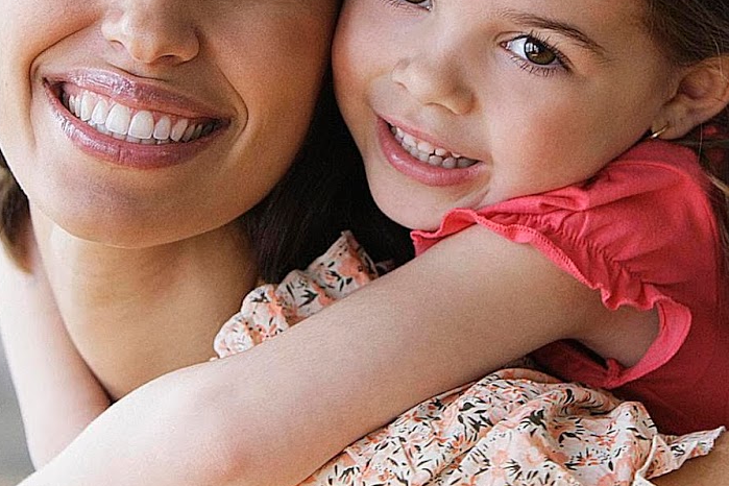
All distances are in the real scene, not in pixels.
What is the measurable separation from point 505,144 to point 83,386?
371 millimetres

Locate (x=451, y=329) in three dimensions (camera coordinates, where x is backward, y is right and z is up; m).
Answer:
(-0.92, 0.05, -0.05)

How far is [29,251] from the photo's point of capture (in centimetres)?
124

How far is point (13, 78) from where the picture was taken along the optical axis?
1.01m

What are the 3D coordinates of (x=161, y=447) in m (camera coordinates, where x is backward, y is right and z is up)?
(-0.92, -0.12, -0.12)

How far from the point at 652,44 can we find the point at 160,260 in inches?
14.1

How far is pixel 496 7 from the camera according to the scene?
991 mm

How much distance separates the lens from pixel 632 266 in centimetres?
96

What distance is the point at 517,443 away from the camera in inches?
34.5

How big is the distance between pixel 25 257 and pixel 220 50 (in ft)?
1.11

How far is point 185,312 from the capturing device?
3.63 feet

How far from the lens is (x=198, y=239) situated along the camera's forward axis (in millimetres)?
1106

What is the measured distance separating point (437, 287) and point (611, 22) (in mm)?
209

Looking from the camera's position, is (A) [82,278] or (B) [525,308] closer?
(B) [525,308]

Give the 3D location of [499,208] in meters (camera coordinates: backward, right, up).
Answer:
(-0.98, 0.08, 0.02)

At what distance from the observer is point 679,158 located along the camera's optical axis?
1.05 metres

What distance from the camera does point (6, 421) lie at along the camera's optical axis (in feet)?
14.0

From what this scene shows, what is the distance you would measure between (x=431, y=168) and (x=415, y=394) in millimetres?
187

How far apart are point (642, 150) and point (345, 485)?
1.02 ft
